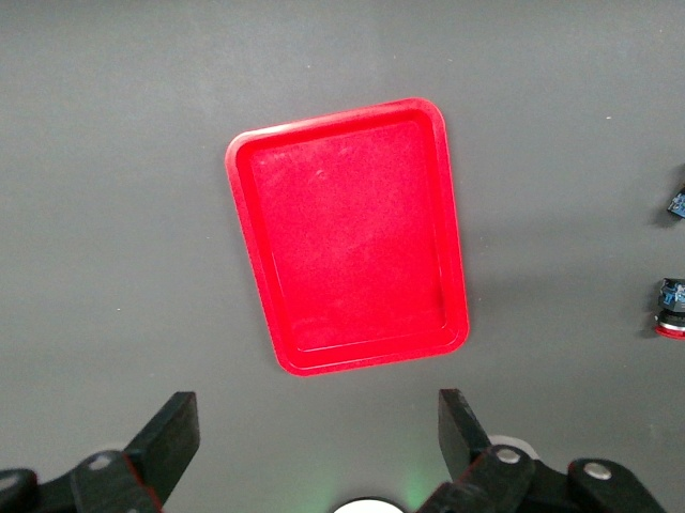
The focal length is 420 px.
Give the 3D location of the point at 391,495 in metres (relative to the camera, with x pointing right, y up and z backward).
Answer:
(0.073, -0.379, -0.665)

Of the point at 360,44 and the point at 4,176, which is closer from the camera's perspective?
the point at 360,44

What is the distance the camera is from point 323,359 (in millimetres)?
582

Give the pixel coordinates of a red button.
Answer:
(671,310)

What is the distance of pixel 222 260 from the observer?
1.832 feet

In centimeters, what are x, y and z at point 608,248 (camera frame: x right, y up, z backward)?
(35.1, 1.7, -55.1)

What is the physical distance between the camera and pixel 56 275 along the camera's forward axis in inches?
22.29

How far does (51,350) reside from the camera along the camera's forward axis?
23.55 inches

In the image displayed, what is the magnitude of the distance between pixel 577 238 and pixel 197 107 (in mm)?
516

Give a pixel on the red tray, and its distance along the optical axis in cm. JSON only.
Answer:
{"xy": [348, 236], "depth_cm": 54.7}

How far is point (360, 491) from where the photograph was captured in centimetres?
66.4

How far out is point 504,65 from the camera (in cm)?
48.9

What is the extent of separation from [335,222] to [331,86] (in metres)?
0.17

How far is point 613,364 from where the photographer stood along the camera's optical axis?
0.60m

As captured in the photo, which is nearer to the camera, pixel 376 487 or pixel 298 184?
pixel 298 184

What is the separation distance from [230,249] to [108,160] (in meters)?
0.19

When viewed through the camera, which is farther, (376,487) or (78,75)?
(376,487)

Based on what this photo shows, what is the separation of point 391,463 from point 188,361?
1.142ft

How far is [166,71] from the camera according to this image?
0.49 metres
